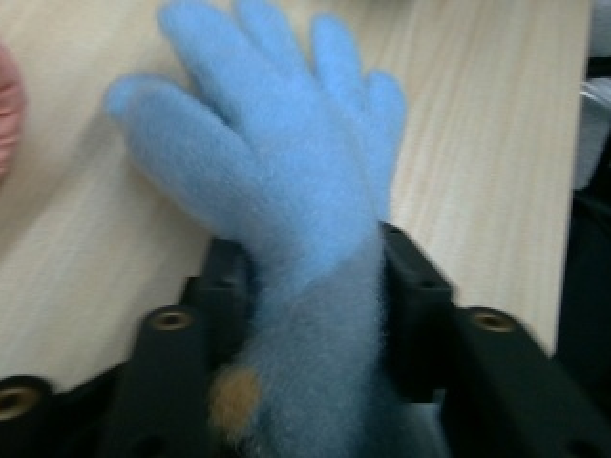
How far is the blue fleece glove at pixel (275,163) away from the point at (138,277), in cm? 4.9 cm
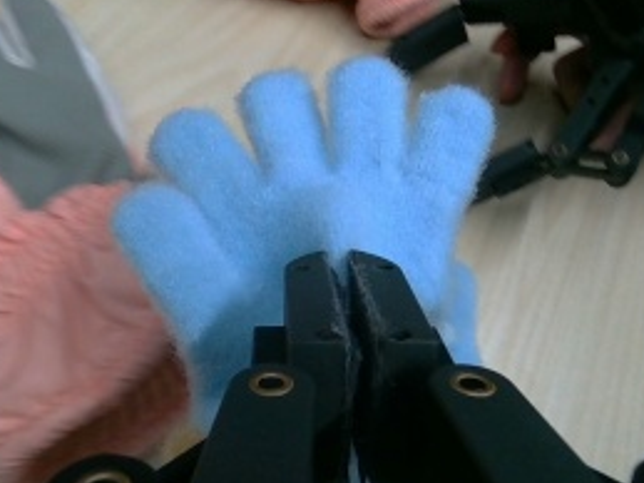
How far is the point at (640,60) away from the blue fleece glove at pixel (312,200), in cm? 18.6 cm
